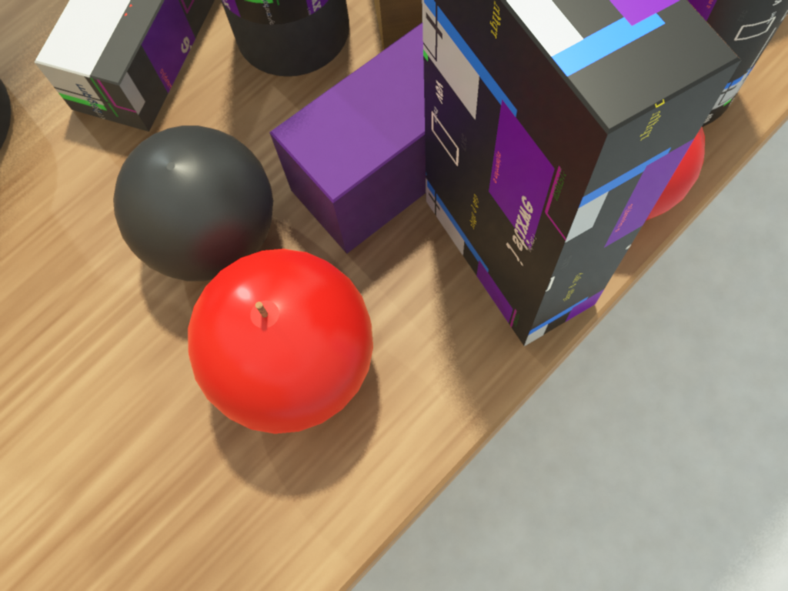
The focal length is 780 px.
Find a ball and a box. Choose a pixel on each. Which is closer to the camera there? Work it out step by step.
Ball: at (192, 202), depth ≈ 30.5 cm
Box: at (559, 136), depth ≈ 20.1 cm
Compare the depths: 20.1 < 30.5
Closer: box
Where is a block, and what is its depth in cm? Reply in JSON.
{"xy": [361, 145], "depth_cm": 31.9}
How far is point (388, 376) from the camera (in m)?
0.342
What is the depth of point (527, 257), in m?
0.275
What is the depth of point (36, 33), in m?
0.414
